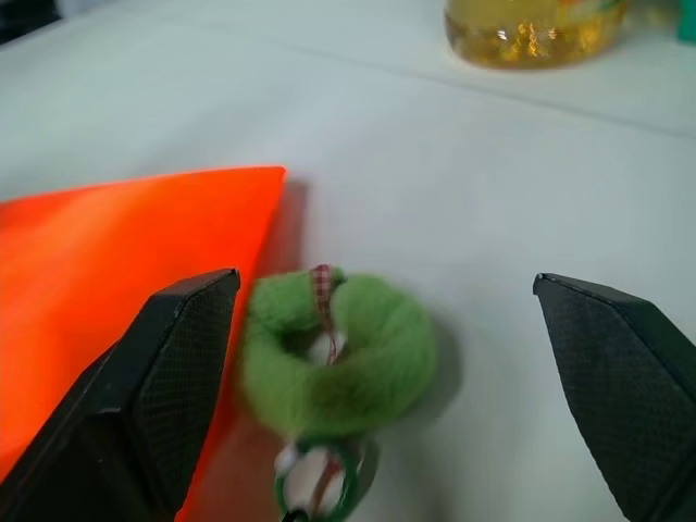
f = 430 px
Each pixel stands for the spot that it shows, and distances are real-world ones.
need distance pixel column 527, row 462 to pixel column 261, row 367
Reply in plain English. roughly 7.5 cm
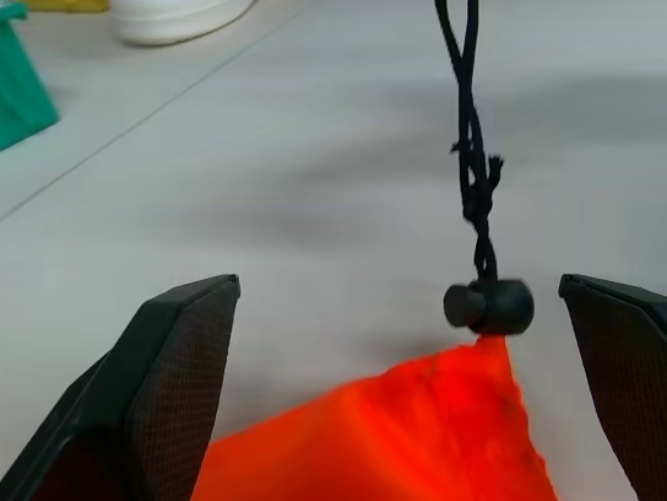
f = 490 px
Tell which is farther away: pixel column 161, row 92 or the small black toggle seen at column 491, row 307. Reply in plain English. Pixel column 161, row 92, I'd say.
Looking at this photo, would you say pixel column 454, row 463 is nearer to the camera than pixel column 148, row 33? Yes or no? yes
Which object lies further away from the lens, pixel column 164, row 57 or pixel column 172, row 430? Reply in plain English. Probably pixel column 164, row 57.
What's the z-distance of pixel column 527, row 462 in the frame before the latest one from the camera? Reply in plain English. It's about 10.9 cm away.
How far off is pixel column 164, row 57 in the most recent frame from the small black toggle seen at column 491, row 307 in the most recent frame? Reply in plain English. Roughly 40.1 cm in a straight line.
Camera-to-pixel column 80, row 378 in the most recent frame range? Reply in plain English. Close to 6.5 cm.
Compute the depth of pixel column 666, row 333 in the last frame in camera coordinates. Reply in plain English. Depth: 6.8 cm.
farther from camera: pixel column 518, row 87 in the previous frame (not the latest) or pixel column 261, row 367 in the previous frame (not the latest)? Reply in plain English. Probably pixel column 518, row 87 in the previous frame (not the latest).
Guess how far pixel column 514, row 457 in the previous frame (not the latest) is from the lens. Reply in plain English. Approximately 11.0 cm.
